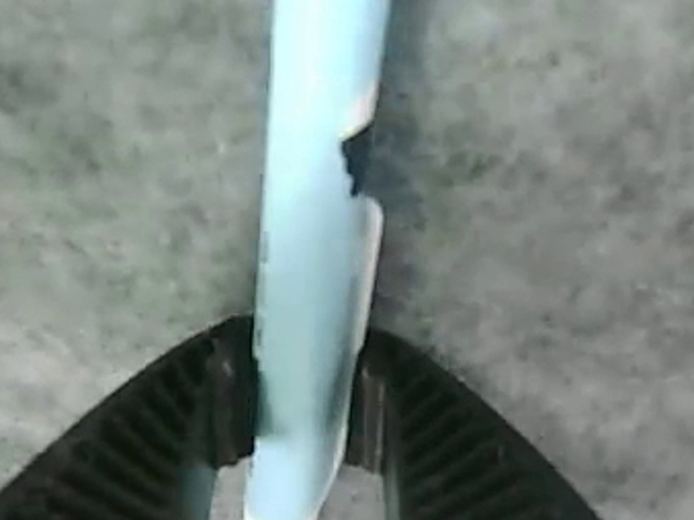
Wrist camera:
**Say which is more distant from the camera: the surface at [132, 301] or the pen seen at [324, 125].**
the surface at [132, 301]

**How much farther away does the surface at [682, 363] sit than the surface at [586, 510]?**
2.3 cm

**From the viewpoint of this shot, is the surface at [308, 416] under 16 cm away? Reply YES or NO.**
YES

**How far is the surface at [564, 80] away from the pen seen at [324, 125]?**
2.6 cm

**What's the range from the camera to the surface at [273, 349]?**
11.1 cm

